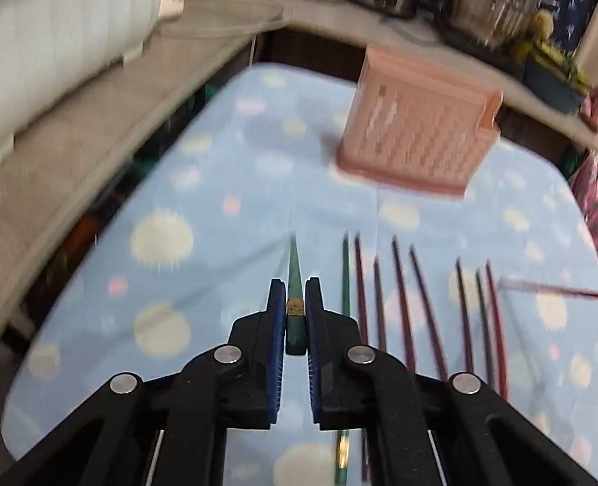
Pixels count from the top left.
Identify whichever of the wooden counter near (17,195) and the blue spotted tablecloth near (211,195) lies farther from the camera. blue spotted tablecloth
Do you think point (146,83) or point (485,434) is closer to the camera? point (485,434)
4 cm — is point (354,335) closer than that to the camera? nope
